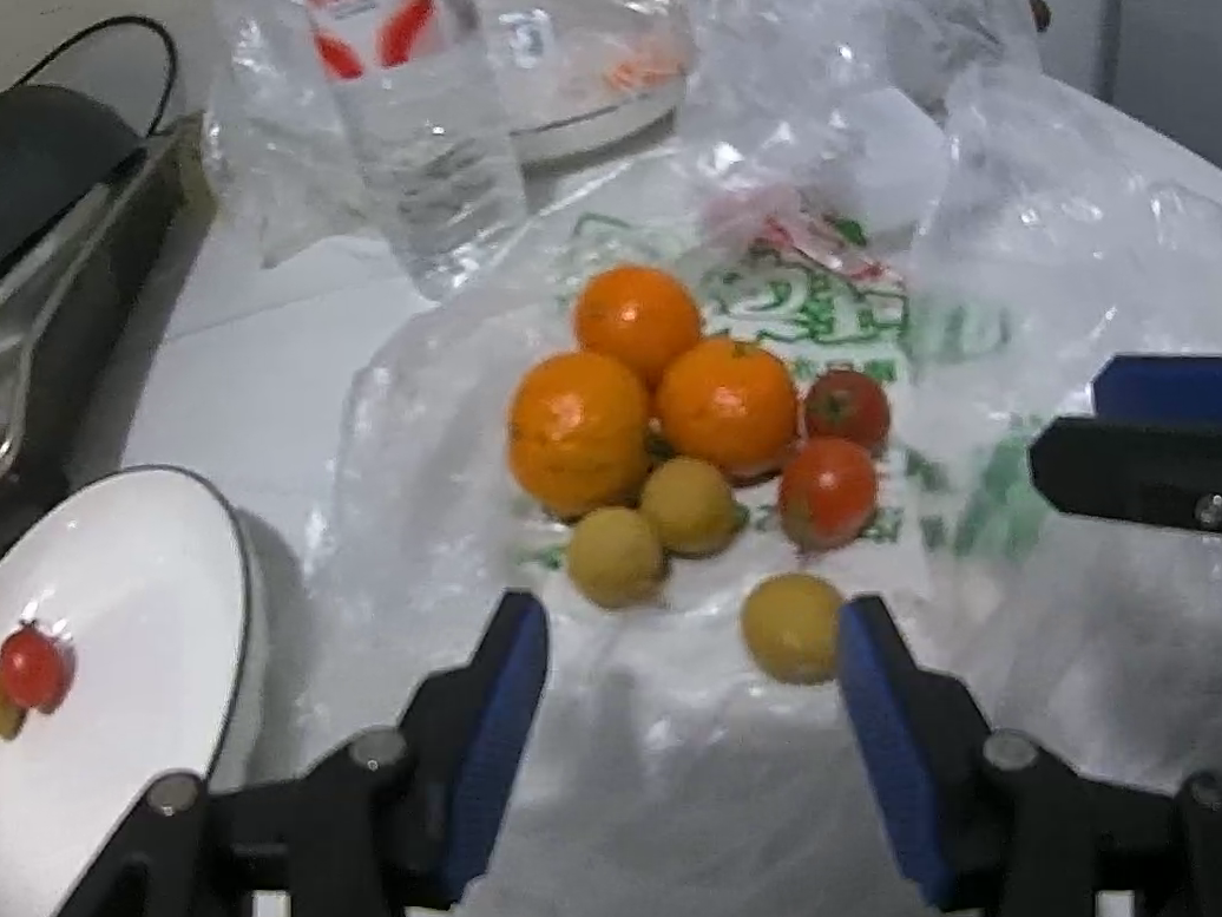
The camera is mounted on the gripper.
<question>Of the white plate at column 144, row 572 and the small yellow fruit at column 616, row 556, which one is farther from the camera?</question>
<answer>white plate</answer>
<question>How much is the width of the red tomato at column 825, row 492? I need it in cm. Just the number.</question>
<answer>2.5</answer>
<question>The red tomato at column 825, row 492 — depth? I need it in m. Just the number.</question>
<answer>0.179</answer>
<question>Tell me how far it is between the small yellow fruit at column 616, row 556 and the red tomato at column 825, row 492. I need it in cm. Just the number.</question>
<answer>5.4</answer>
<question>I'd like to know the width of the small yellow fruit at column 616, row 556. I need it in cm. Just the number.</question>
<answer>2.5</answer>
